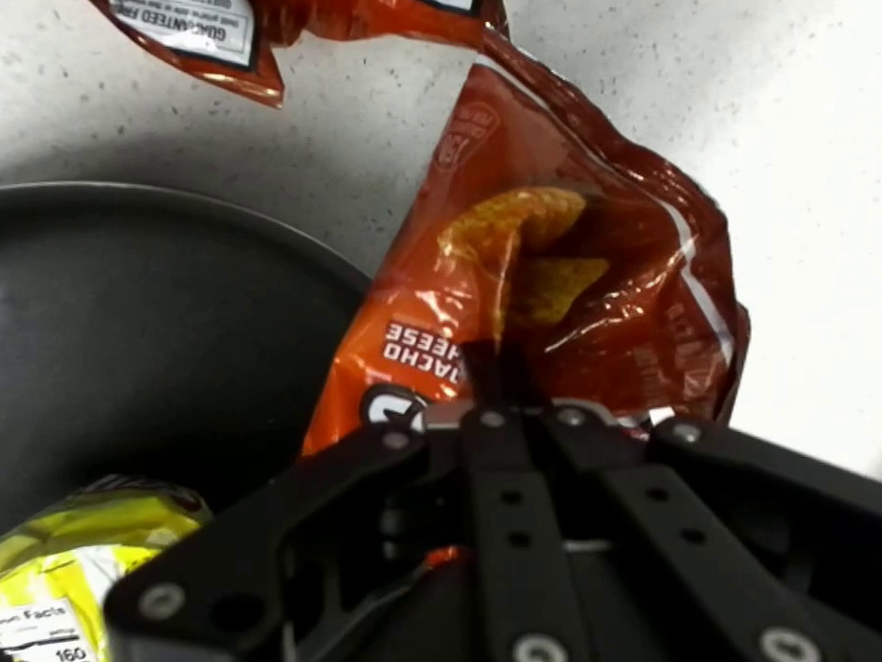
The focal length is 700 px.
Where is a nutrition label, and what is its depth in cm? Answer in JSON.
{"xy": [191, 11], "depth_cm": 19.7}
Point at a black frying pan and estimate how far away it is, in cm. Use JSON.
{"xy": [46, 336], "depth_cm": 27.6}
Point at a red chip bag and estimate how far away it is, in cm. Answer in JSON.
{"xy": [556, 257], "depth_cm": 16.1}
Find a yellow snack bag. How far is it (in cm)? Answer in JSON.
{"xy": [20, 595], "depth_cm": 24.1}
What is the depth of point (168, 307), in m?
0.283
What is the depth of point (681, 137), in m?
0.316
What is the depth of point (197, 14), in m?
0.197
